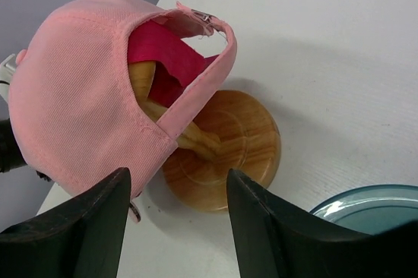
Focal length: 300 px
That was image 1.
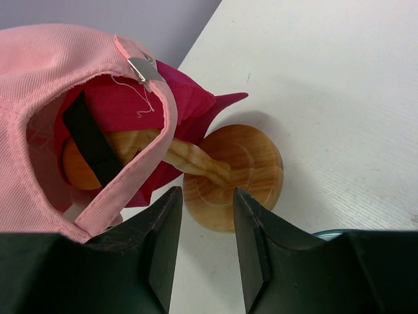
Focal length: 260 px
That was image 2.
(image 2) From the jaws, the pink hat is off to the left as seen in the photo.
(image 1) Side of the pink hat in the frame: left.
